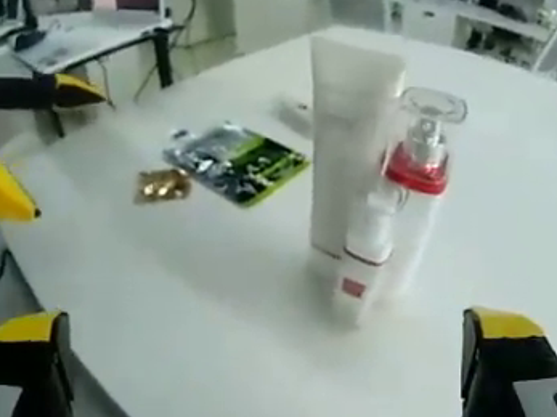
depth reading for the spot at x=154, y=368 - 21.9 centimetres
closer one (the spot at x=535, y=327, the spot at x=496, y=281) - the spot at x=535, y=327
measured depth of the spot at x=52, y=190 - 37.2 centimetres
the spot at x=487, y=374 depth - 6.8 centimetres
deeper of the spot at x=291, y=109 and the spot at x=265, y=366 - the spot at x=291, y=109
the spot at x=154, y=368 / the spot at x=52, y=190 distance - 29.0 centimetres
